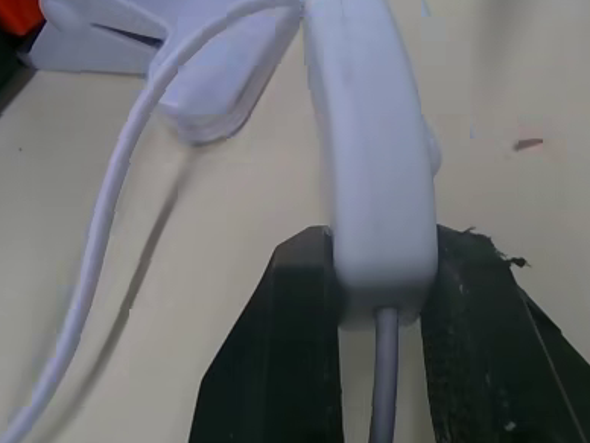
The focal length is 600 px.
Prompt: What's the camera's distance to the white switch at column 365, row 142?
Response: ~8.2 cm

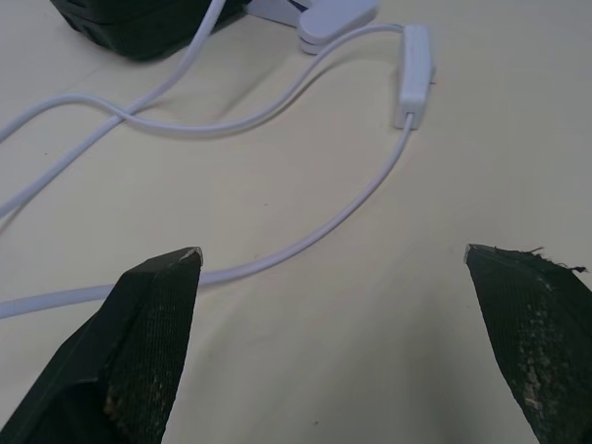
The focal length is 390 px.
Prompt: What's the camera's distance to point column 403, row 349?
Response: ~13.4 cm

